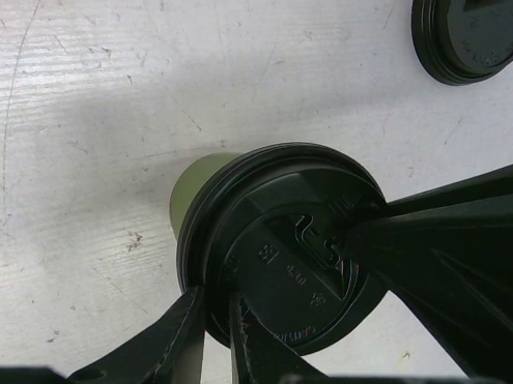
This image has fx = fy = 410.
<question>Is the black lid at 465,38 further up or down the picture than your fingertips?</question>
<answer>up</answer>
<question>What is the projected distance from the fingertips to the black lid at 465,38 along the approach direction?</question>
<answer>about 0.190 metres</answer>
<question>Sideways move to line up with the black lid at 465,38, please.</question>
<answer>0.153 metres to the right</answer>
